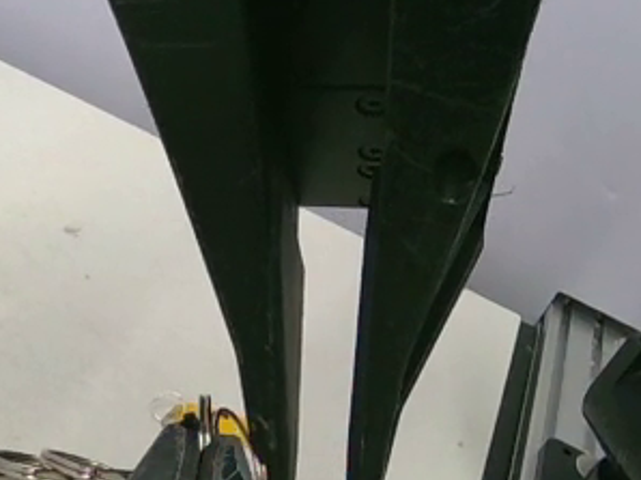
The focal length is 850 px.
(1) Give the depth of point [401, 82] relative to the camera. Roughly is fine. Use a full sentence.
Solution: Relative to the camera, point [401, 82] sits at a depth of 141 mm.
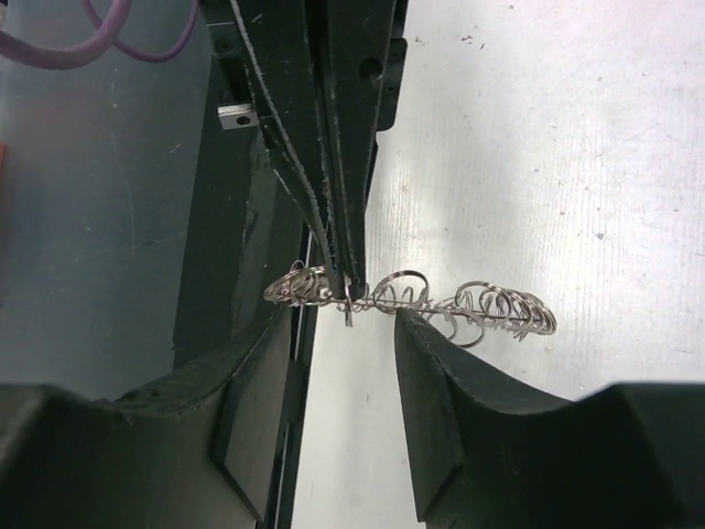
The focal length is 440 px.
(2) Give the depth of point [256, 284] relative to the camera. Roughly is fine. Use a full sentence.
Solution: Relative to the camera, point [256, 284] sits at a depth of 418 mm.
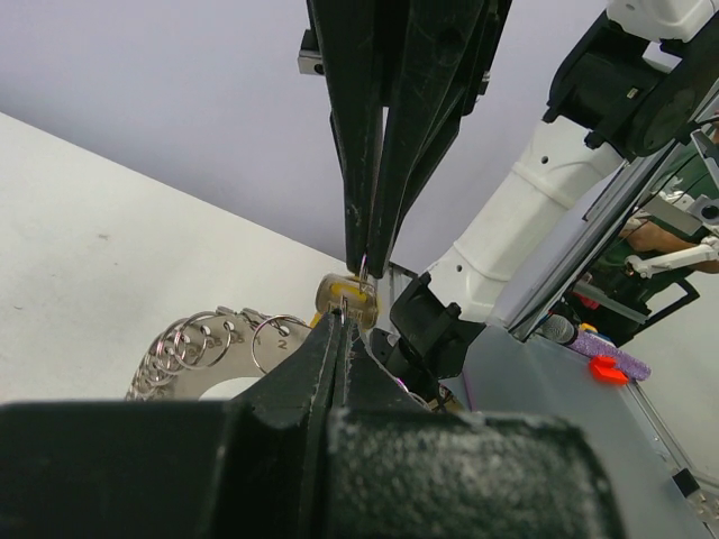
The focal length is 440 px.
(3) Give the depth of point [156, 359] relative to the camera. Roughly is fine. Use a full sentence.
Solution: Relative to the camera, point [156, 359] sits at a depth of 168 mm.
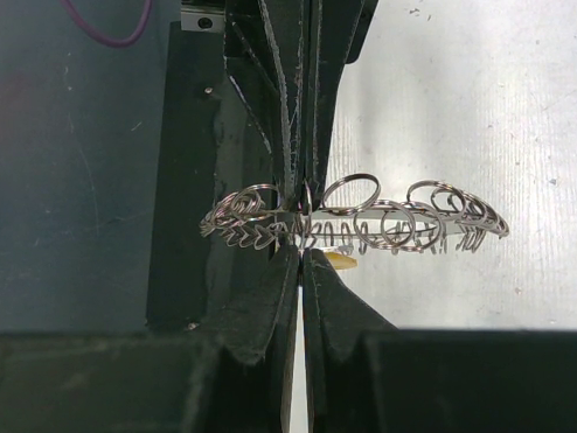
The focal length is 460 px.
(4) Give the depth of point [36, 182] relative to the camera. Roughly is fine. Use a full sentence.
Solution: Relative to the camera, point [36, 182] sits at a depth of 555 mm.
